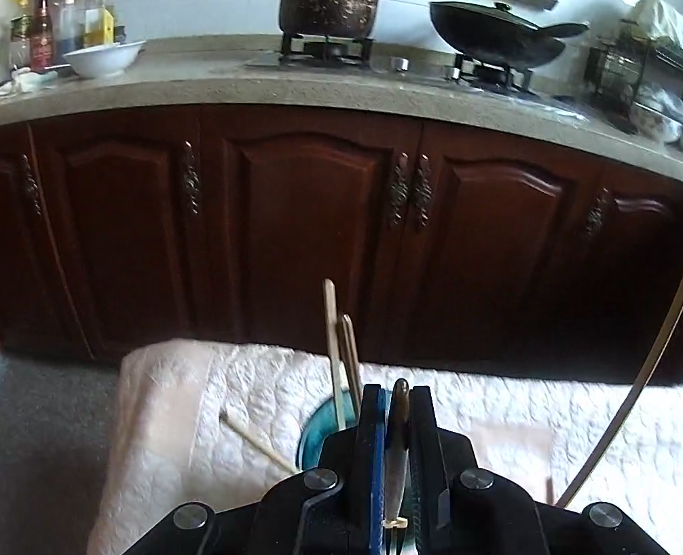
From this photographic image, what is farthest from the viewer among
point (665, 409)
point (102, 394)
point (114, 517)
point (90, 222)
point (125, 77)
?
point (102, 394)

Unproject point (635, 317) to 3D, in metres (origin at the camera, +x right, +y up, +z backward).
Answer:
(0.819, -0.104, -0.961)

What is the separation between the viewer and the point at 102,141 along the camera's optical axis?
2.246 feet

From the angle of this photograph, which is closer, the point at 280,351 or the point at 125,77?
the point at 280,351

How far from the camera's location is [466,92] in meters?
0.691

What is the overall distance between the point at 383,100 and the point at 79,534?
1.109m

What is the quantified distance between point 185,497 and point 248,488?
63 millimetres

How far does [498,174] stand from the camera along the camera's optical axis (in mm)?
743

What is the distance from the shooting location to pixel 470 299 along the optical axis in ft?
3.012

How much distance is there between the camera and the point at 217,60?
2.621ft

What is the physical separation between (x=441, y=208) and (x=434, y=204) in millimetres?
17

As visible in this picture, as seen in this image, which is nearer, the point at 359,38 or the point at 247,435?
the point at 247,435

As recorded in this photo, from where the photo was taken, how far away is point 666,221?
0.784 meters

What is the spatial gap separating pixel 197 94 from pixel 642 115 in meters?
1.039

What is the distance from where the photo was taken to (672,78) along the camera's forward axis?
3.318ft

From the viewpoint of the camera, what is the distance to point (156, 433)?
37.5 centimetres

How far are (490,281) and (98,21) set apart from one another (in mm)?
1192

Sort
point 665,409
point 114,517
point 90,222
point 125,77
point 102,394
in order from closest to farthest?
point 114,517, point 665,409, point 125,77, point 90,222, point 102,394

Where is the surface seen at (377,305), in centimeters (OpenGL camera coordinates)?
(8.0, -6.1, -92.4)

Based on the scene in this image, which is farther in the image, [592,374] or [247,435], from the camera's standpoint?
[592,374]

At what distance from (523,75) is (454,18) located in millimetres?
260

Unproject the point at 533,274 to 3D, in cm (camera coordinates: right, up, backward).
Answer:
(43.3, 1.0, -88.0)

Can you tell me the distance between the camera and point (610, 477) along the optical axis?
37.3 centimetres
